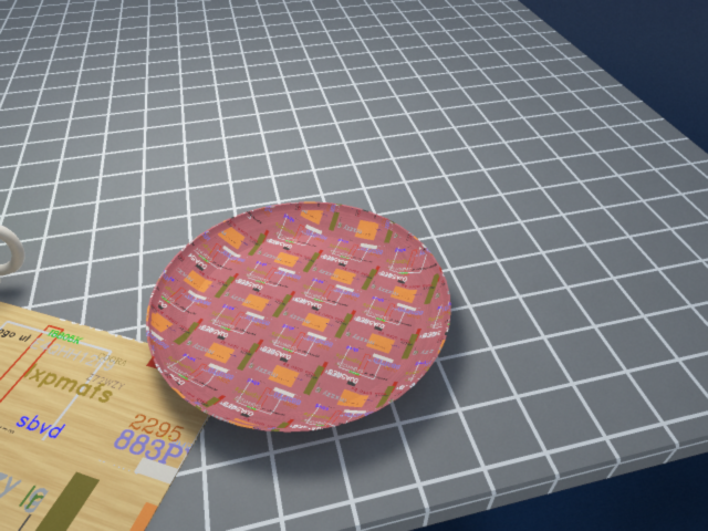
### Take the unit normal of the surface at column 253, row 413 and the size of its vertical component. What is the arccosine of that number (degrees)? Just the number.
31

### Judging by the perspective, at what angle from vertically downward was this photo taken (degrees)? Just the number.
45

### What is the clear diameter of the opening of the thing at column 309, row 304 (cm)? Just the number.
23.9

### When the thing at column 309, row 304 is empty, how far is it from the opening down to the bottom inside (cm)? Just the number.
2.0

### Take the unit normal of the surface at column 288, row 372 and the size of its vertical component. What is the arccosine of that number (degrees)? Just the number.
0

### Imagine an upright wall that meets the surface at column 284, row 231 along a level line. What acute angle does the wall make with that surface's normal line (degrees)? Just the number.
29

